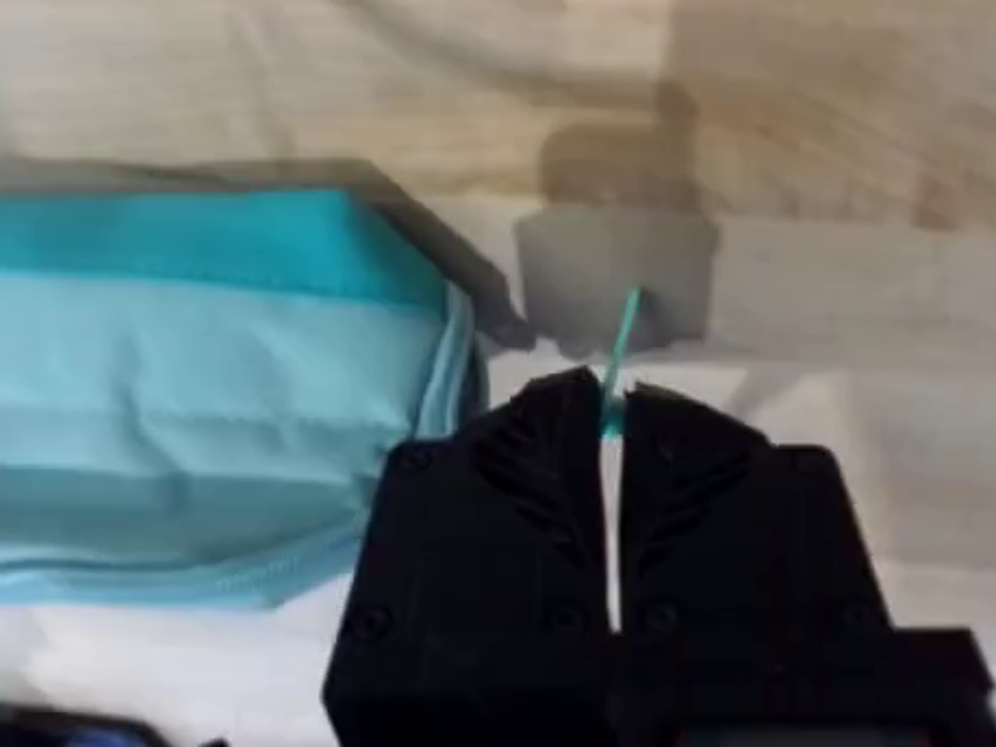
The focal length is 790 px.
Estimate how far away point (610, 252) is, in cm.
19.9
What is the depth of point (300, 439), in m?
0.177
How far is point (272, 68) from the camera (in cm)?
17.5
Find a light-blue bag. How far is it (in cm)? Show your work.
Pixel: (185, 352)
Opposite edges: (187, 194), (187, 602)
Apparent size = 602 − 194 = 408 px
Physical size ≈ 9.2 cm
Distance = focal length × physical size ÷ apparent size = 790 × 9.2 ÷ 408 = 17.8 cm
